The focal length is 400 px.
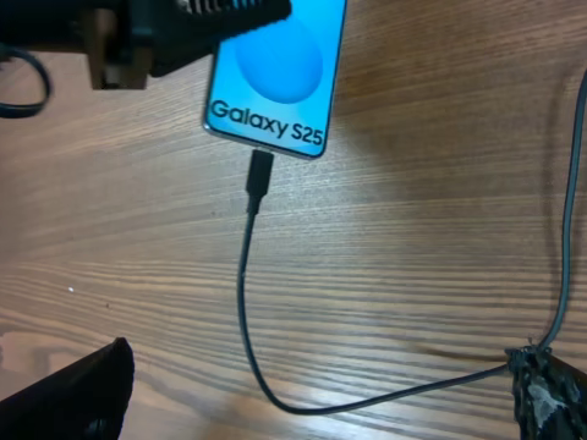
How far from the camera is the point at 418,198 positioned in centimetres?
25.7

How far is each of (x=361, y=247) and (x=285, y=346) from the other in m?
0.108

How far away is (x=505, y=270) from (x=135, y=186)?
1.127ft

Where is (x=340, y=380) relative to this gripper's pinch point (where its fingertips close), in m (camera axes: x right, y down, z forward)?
(0.029, 0.087, 0.204)

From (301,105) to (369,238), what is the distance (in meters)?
0.112

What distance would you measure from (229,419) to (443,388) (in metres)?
0.202

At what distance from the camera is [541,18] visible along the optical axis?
0.699 ft

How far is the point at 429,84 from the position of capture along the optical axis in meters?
0.249

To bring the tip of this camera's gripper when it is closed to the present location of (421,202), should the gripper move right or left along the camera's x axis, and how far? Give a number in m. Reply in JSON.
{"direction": "right", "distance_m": 0.077}

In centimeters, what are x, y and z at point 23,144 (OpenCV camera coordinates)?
(-33.6, -9.4, 51.9)

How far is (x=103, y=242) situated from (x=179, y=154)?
0.148m

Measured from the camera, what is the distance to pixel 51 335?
1.682ft

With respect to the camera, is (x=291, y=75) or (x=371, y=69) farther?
(x=371, y=69)

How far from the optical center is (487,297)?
238 millimetres

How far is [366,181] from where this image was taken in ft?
0.908

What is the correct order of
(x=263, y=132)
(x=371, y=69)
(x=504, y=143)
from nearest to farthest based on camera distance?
(x=263, y=132)
(x=504, y=143)
(x=371, y=69)

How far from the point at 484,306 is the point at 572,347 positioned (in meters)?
0.051

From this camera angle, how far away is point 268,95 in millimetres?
207

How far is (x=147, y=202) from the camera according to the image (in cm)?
40.1

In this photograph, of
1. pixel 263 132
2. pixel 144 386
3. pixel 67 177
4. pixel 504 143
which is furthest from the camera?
pixel 67 177

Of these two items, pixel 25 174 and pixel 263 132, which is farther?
pixel 25 174

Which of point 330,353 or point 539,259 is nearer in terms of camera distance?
point 539,259

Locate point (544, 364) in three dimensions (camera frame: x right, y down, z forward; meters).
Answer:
(0.053, 0.030, 0.079)

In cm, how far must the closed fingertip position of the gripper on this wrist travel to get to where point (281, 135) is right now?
13.5

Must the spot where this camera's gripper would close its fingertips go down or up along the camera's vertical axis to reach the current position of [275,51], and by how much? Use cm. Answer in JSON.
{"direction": "up", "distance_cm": 12.4}

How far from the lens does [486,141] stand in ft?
0.764

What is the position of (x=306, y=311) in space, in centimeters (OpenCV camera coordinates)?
(1.1, 7.1, 31.0)
